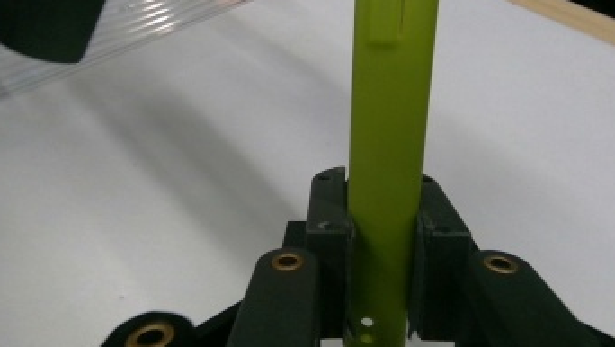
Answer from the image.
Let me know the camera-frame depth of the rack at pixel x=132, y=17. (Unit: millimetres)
around 308 mm
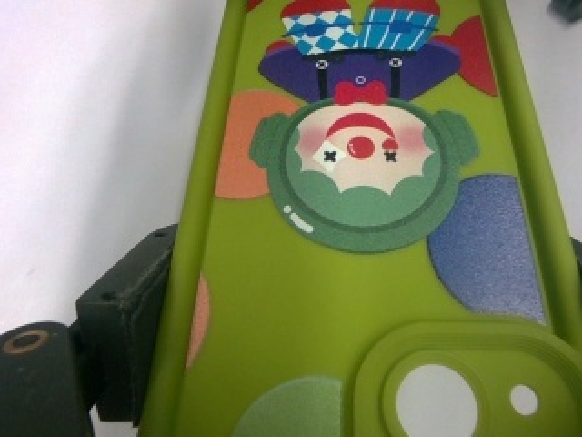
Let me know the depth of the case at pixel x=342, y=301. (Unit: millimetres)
around 69 mm
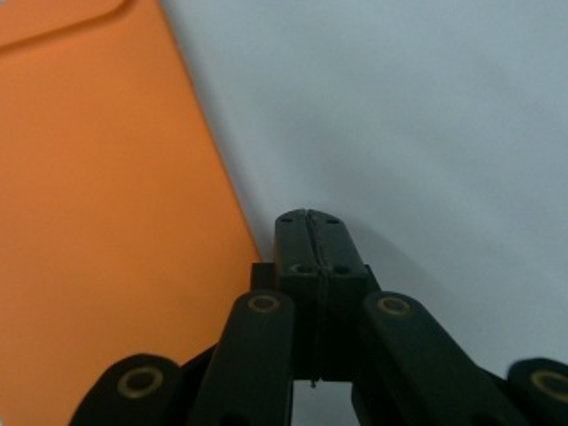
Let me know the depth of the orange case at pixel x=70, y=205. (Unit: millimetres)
around 99 mm
